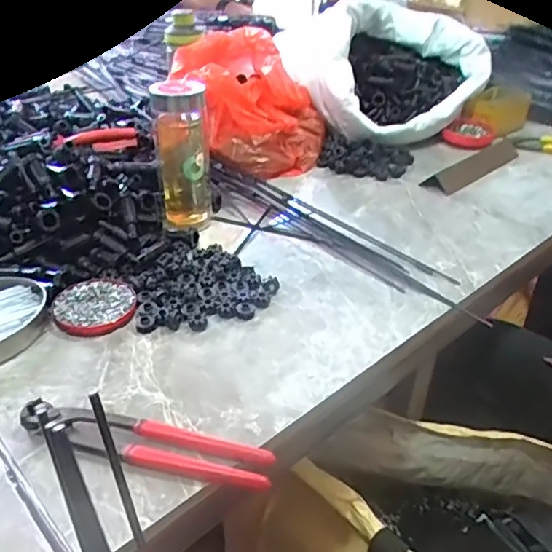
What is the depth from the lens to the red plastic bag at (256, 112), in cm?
91.0
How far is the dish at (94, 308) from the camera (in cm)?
58.1
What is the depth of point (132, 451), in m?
0.423
